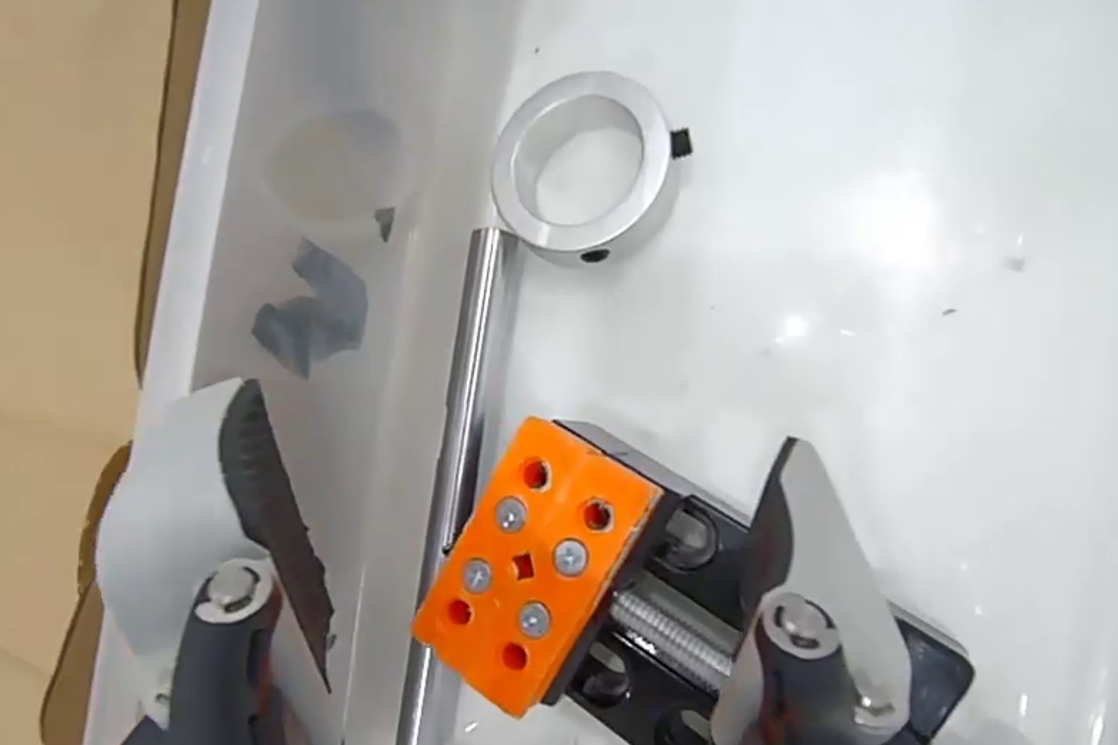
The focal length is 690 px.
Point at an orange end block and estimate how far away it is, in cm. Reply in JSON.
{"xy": [507, 632], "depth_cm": 15.0}
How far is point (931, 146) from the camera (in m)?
0.16
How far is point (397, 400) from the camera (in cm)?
18.4
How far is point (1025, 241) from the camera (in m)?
0.15
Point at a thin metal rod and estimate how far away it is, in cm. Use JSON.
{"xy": [430, 685], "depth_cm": 18.5}
